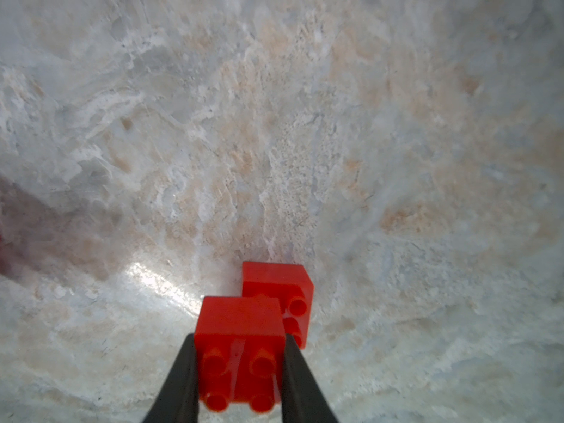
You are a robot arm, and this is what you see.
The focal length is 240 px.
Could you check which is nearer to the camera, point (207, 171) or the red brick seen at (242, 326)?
red brick seen at (242, 326)
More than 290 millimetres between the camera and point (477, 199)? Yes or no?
no
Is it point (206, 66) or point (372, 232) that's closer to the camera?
point (206, 66)
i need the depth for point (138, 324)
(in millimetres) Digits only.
119
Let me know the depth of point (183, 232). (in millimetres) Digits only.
112
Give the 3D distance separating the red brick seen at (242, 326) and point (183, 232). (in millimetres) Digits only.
54
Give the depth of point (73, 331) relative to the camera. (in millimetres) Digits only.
114
